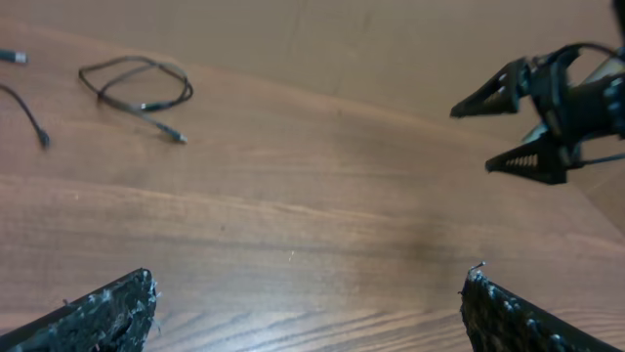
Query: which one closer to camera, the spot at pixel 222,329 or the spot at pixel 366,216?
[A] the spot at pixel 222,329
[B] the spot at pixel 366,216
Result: [A] the spot at pixel 222,329
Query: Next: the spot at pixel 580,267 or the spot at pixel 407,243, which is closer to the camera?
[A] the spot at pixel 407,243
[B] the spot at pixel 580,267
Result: [A] the spot at pixel 407,243
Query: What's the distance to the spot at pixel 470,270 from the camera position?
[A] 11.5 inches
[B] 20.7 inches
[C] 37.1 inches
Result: [B] 20.7 inches
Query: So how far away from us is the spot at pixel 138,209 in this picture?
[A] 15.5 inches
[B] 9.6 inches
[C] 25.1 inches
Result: [A] 15.5 inches
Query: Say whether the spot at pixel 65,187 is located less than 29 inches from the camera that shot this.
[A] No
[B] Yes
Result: [B] Yes
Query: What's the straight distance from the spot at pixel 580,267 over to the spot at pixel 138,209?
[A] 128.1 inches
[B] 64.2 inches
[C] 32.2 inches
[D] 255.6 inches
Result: [C] 32.2 inches
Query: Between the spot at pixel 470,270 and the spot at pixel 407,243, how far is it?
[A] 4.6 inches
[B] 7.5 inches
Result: [A] 4.6 inches
